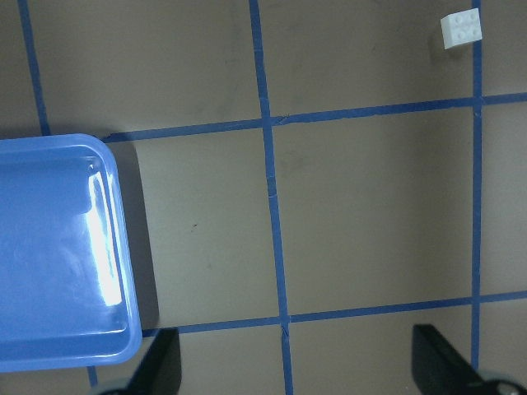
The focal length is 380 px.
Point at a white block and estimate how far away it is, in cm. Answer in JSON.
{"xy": [459, 26], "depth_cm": 39.6}
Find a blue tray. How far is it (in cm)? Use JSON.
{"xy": [68, 302], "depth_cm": 46.0}
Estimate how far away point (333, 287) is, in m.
0.465
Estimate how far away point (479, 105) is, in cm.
43.0
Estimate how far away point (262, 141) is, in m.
0.432
